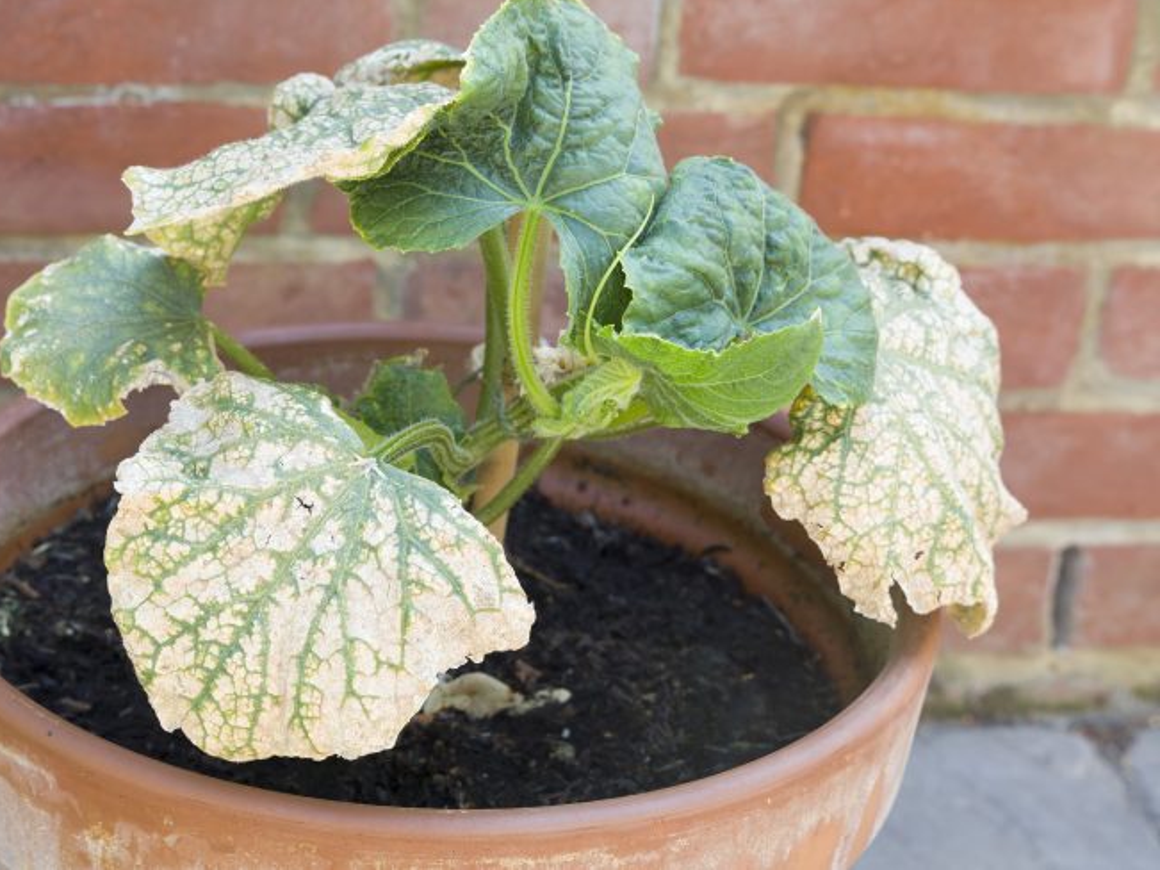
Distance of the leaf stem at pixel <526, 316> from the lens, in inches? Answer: The depth of the leaf stem at pixel <526, 316> is 28 inches.
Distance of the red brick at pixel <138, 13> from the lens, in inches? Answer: The depth of the red brick at pixel <138, 13> is 41 inches.
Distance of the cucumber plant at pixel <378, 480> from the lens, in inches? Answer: The depth of the cucumber plant at pixel <378, 480> is 26 inches.
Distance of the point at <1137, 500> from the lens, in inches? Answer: The depth of the point at <1137, 500> is 47 inches.
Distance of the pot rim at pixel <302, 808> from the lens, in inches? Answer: The depth of the pot rim at pixel <302, 808> is 25 inches.
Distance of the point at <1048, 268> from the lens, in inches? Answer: The depth of the point at <1048, 268> is 44 inches.
